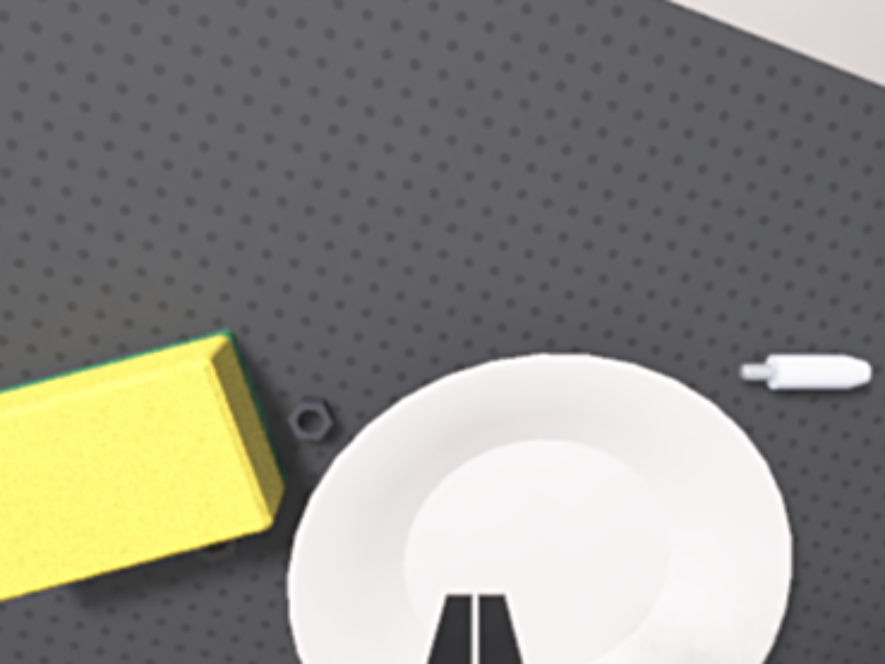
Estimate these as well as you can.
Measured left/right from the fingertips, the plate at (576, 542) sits 1.4 in right.
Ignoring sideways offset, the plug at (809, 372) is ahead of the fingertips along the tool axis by 4.8 in.
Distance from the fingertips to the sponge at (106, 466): 5.6 in.
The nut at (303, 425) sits 5.3 in from the gripper's fingertips.
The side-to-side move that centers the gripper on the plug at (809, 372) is 4.5 in right.
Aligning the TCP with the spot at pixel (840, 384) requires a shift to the right.
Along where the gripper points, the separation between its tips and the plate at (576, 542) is 4.8 in.
